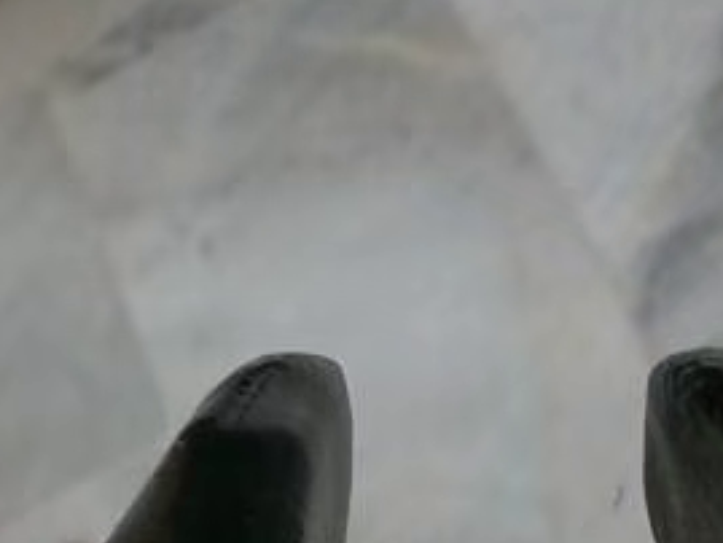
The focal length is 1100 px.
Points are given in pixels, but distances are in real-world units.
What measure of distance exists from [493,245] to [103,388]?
1.055 ft

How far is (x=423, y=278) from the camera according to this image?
0.768 m

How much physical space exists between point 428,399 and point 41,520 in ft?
1.071

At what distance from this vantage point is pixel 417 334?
0.759m

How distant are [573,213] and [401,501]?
22.6 cm

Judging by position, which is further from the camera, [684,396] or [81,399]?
[81,399]

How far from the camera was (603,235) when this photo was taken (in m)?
0.722

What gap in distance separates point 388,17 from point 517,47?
0.343ft

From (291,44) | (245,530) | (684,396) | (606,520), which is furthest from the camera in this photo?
(291,44)

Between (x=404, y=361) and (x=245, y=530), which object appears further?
(x=404, y=361)

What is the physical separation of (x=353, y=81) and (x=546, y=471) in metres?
0.323

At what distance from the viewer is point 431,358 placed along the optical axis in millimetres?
751

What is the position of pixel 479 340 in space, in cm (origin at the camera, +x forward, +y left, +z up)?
(74.0, -8.0, -4.7)

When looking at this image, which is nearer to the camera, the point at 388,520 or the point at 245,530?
the point at 245,530

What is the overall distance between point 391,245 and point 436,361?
92mm

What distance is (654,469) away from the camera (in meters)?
0.099

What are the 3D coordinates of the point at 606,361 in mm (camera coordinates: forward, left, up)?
(702, -158, -58)

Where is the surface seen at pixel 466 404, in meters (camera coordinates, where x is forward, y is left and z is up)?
(0.732, -0.071, -0.090)

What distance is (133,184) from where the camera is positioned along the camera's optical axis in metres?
0.873

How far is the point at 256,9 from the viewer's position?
86.6 centimetres

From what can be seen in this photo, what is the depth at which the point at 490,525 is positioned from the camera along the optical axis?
0.707 meters

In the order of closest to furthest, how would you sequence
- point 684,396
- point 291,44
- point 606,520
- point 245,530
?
point 245,530 < point 684,396 < point 606,520 < point 291,44

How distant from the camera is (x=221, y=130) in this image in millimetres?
855
